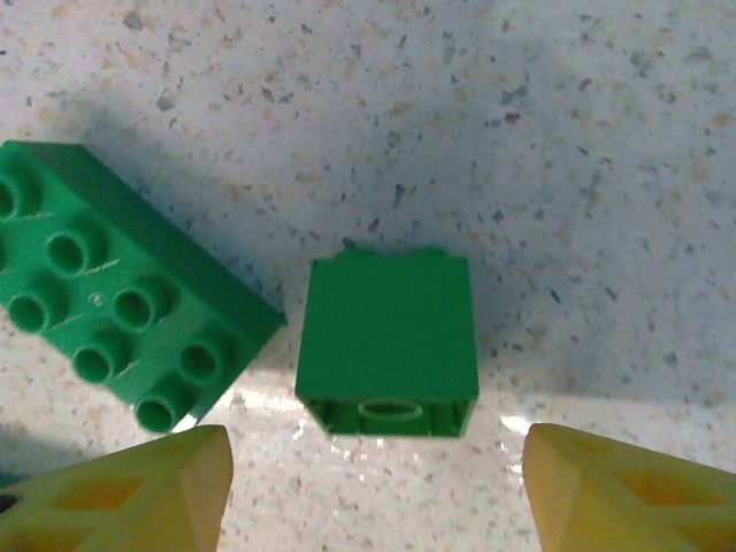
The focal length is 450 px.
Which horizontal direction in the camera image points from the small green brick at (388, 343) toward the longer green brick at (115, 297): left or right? left
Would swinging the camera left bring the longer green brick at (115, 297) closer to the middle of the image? yes
